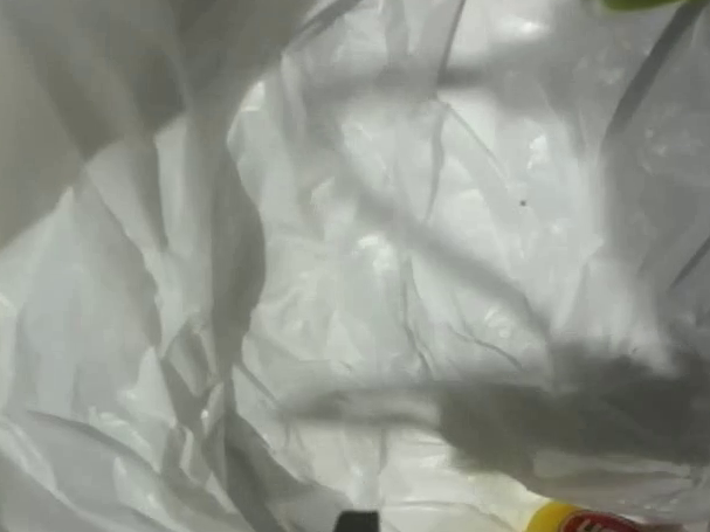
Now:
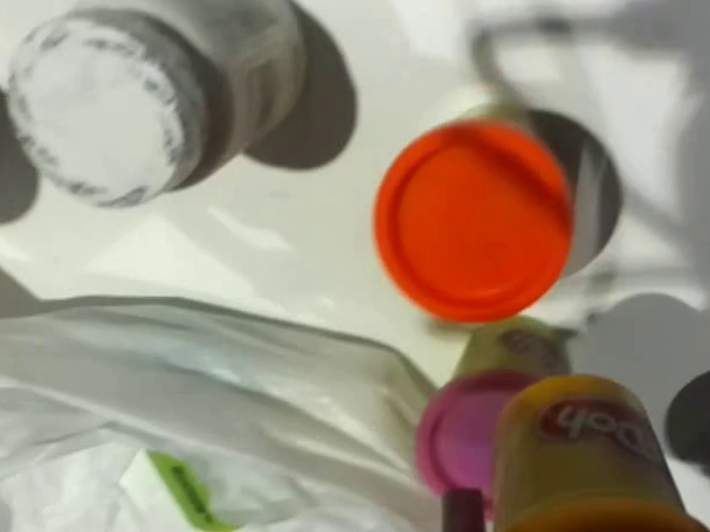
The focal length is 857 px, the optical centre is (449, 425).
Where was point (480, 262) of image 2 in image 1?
out of view
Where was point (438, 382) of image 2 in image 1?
out of view
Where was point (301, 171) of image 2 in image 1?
out of view
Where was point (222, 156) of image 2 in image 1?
out of view
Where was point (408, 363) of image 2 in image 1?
out of view
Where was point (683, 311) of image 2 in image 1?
out of view
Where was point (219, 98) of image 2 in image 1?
out of view
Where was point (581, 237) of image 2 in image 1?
out of view
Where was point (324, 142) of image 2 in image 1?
out of view
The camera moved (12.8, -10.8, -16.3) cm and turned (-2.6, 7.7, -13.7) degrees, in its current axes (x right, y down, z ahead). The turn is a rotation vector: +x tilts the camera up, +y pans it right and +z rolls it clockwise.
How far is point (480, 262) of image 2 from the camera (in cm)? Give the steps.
In image 1: out of view, so can't triangulate
Depth ≈ 22.5 cm
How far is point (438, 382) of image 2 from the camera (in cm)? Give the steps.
In image 1: out of view, so can't triangulate
Depth ≈ 30.8 cm
